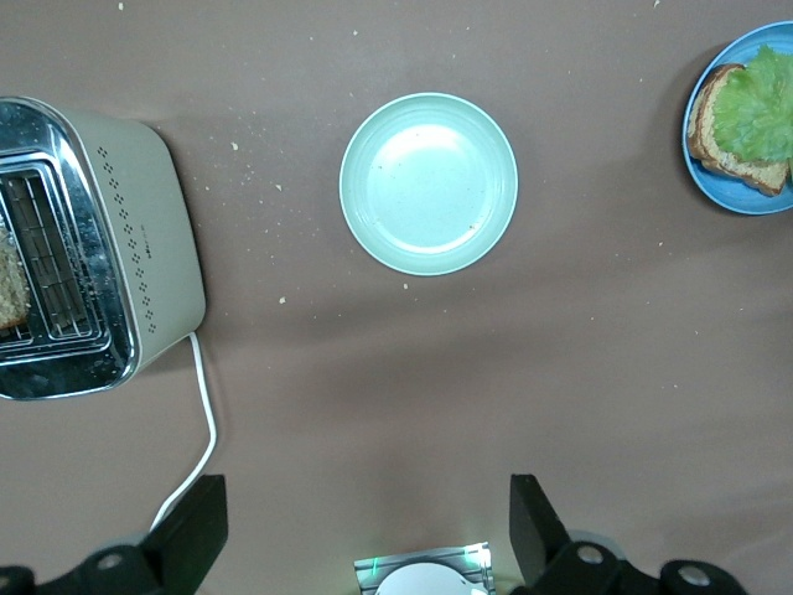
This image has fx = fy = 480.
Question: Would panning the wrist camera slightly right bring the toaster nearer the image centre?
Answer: no

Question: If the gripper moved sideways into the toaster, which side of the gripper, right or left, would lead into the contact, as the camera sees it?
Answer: left

